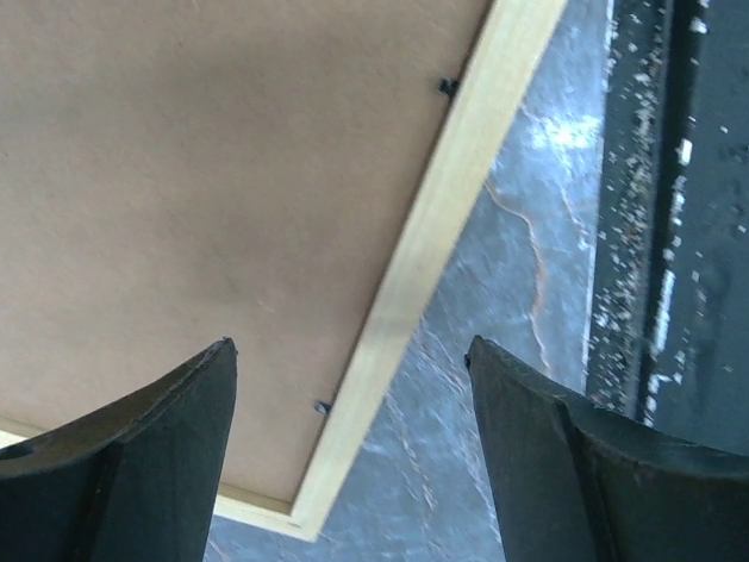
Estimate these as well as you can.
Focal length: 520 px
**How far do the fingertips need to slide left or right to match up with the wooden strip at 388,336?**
Right by 1.1 cm.

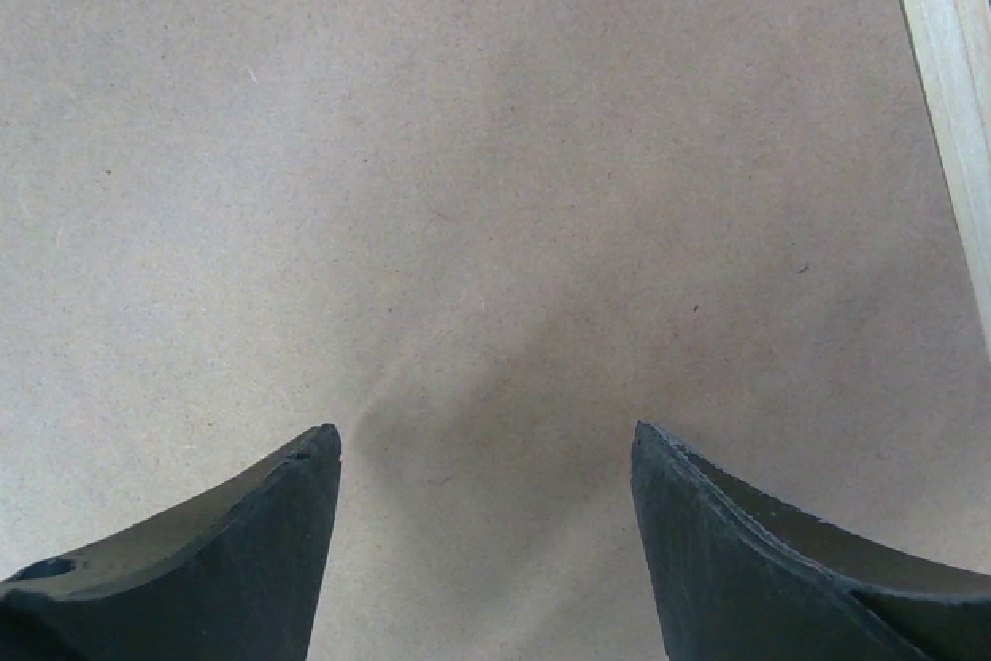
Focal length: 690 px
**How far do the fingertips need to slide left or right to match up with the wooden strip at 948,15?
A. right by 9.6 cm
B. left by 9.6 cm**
A

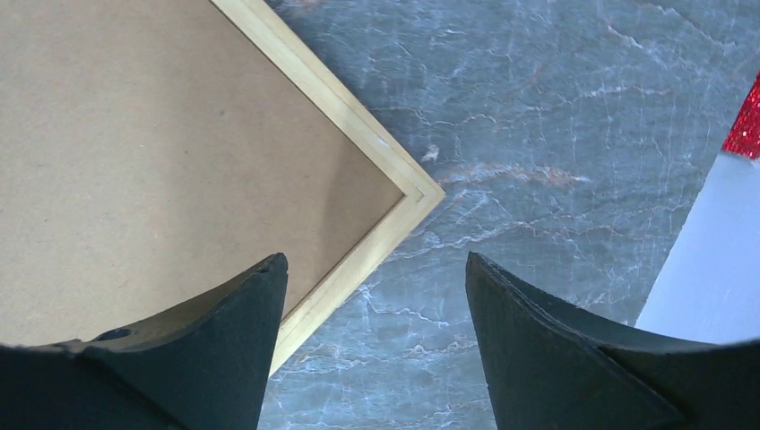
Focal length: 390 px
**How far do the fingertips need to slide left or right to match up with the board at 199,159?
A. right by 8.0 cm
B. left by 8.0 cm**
B

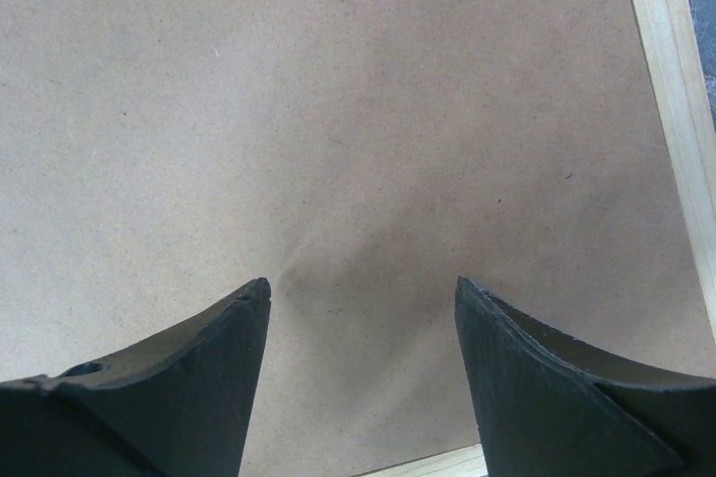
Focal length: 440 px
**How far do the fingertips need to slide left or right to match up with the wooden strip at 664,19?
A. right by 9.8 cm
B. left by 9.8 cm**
A

